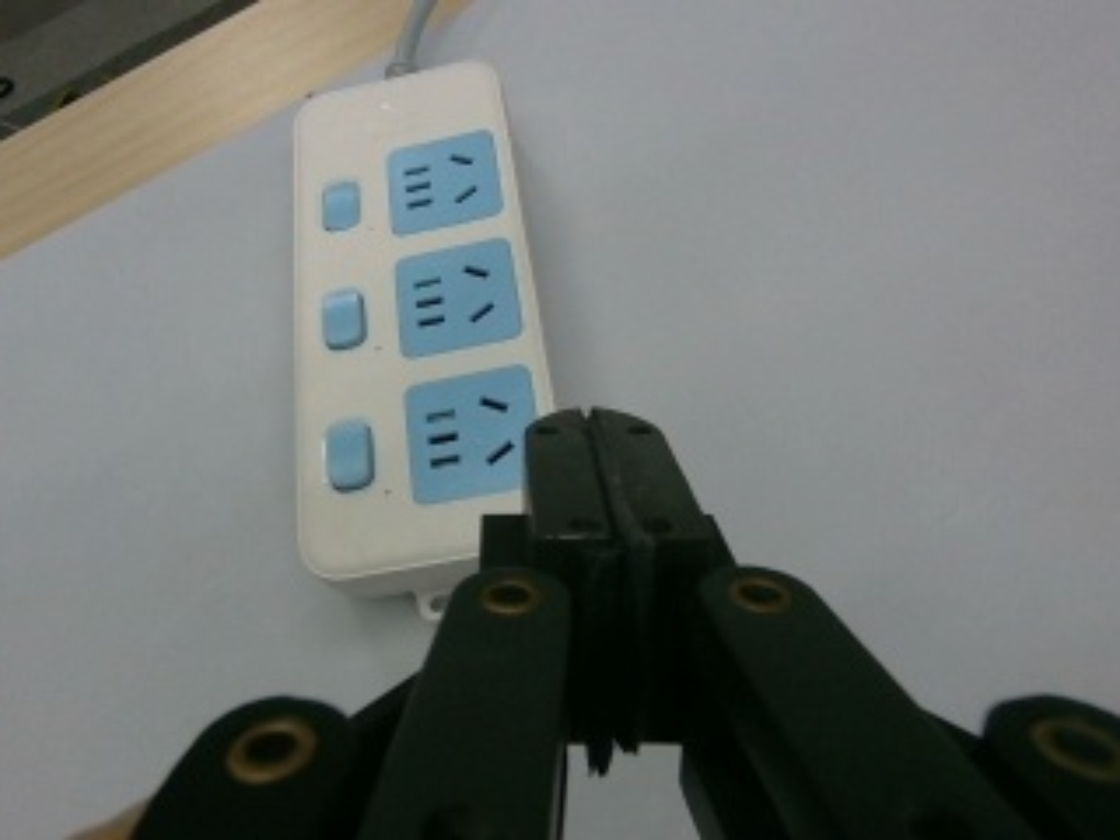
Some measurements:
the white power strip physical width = 7 centimetres
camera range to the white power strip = 20 centimetres
